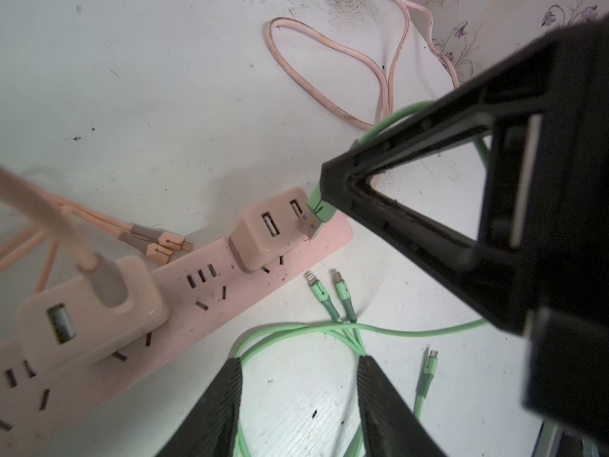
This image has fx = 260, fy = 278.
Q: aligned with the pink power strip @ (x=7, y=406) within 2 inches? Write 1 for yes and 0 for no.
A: 0
